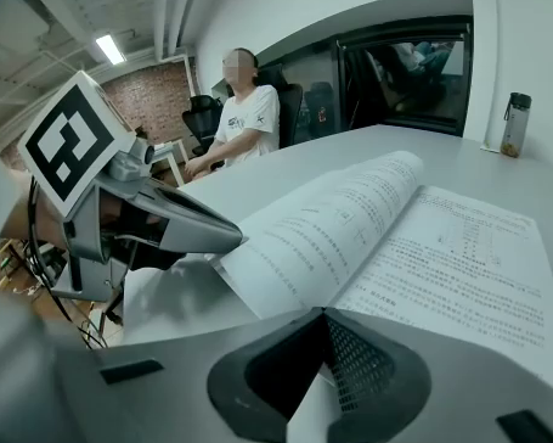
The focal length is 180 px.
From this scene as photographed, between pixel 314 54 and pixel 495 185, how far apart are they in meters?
1.614

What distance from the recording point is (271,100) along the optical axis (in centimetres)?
87.9

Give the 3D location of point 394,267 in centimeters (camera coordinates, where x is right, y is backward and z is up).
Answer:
(9.2, -12.4, -3.8)

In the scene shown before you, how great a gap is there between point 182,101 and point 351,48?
368.8 cm

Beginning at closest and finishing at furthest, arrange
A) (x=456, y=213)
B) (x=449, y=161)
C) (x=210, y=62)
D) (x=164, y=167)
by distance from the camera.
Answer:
1. (x=456, y=213)
2. (x=449, y=161)
3. (x=210, y=62)
4. (x=164, y=167)

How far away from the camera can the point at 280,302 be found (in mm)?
115

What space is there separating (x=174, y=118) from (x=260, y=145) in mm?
3654

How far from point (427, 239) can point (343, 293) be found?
0.323 ft

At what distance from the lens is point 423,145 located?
39.1cm

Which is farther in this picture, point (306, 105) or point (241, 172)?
point (306, 105)

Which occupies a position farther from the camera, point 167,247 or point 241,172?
point 241,172

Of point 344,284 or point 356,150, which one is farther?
point 356,150

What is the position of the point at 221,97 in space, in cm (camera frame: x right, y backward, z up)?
(-97.6, -272.8, 197.5)

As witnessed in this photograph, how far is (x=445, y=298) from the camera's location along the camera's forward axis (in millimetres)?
88

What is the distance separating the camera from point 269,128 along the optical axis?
0.908m

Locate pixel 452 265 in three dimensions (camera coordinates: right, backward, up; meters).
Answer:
(0.138, -0.102, -0.038)

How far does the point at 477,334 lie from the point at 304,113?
1905mm

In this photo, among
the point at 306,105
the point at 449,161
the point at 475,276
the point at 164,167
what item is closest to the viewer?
the point at 475,276

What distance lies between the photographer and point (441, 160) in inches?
11.46

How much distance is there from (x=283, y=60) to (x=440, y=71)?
4.684 feet

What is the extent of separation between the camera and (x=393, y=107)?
3.105 feet

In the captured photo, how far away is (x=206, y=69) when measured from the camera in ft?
8.443

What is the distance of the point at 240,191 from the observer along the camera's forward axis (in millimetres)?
340
